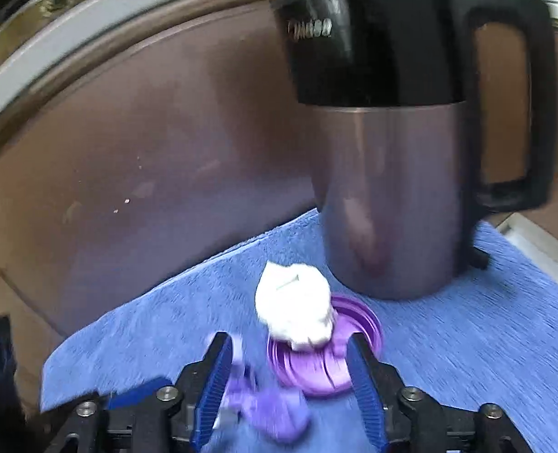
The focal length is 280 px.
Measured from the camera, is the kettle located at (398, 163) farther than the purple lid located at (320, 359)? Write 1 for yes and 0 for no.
0
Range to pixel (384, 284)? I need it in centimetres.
21.4 centimetres
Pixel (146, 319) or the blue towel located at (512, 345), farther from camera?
pixel (146, 319)
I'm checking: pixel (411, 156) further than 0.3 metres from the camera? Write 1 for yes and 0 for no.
0
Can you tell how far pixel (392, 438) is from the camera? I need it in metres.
0.054 metres
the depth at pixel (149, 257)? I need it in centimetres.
31.5 centimetres
